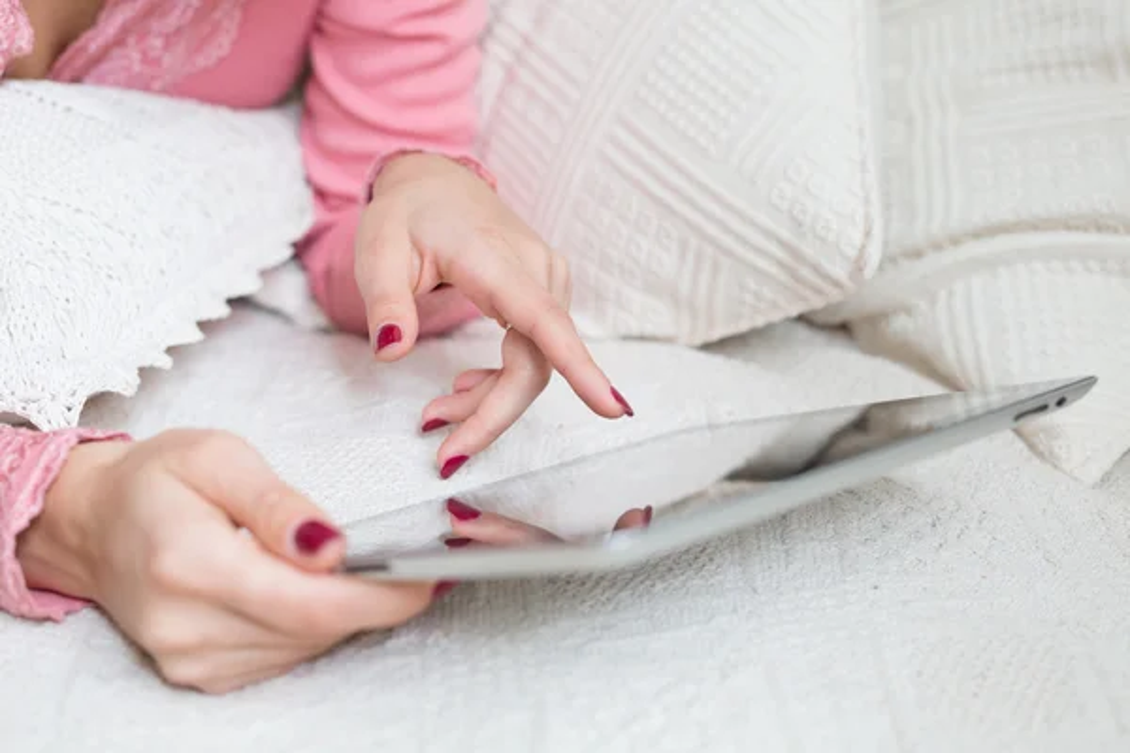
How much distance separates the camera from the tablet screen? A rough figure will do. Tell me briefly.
The camera is 21 in from the tablet screen.
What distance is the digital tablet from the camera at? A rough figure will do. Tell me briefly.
Looks like 20 in.
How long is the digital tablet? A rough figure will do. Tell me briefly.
Roughly 9 in at its longest.
